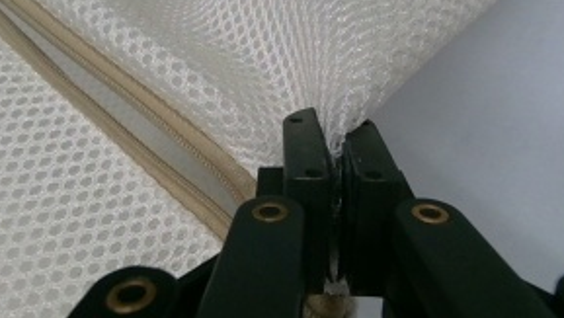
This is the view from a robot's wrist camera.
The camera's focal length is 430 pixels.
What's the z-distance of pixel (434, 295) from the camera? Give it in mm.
About 58 mm from the camera.

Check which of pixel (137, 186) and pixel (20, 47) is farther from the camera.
Pixel (20, 47) sits farther back.

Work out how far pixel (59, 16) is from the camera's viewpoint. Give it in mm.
163 mm from the camera.

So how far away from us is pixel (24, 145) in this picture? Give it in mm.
Estimated at 157 mm.

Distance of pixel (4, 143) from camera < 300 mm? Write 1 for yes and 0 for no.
1

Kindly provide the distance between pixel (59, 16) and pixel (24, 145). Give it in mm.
52 mm

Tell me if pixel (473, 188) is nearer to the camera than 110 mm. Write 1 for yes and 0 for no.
0

